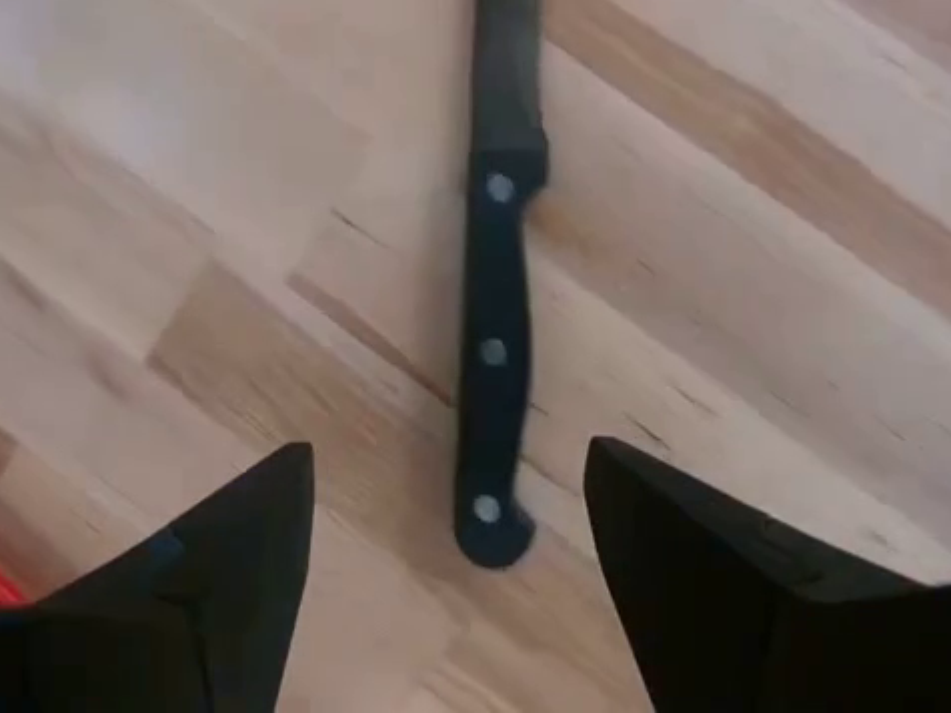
the black-handled knife located at (509, 143) vertical misalignment, end effector frame: up by 4.8 cm
the black-handled knife located at (509, 143) forward offset from the jaw tips along the approach axis: 7.6 cm
the black-handled knife located at (509, 143) left-right relation to gripper: right
